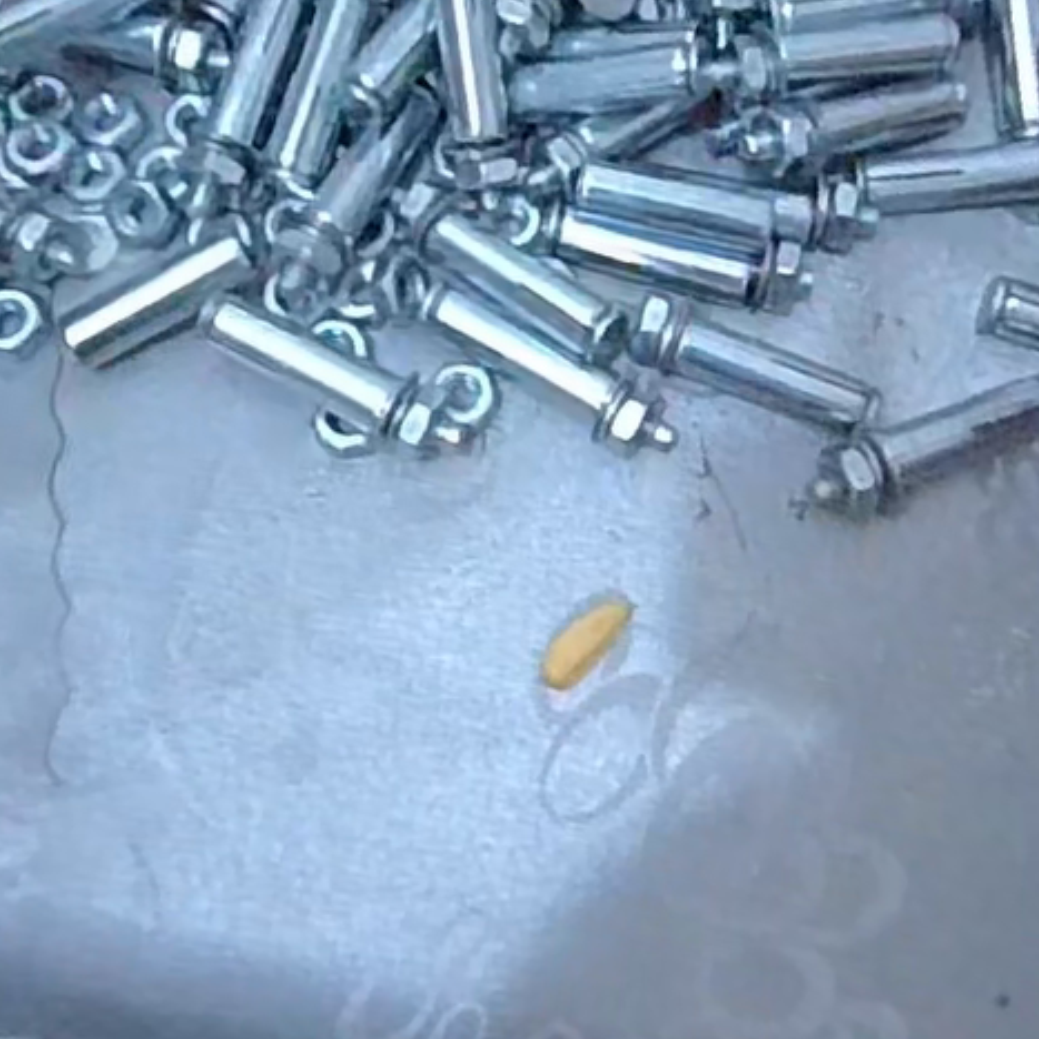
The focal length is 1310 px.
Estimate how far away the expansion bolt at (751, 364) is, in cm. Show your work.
Edge pixels: (631, 320), (871, 420)
Actual size ≈ 5.1 cm
Size in the image = √((871 − 631)² + (420 − 320)²) = 260 px
Depth = focal length × actual size ÷ size in the image = 1310 × 5.1 ÷ 260 = 25.7 cm
